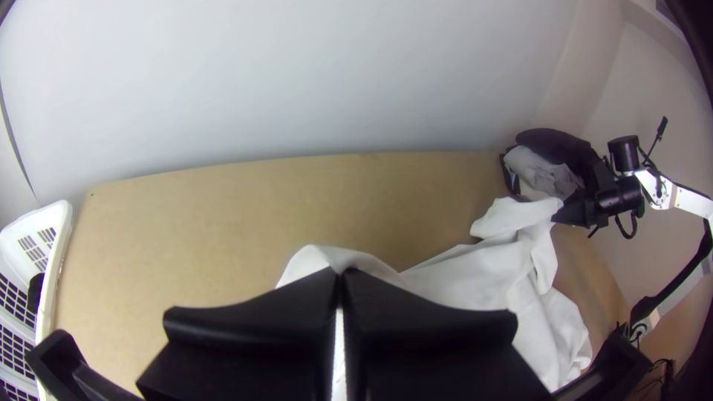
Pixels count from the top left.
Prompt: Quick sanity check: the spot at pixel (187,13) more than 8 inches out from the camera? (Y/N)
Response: Y

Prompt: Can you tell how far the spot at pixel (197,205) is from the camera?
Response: 0.354 meters

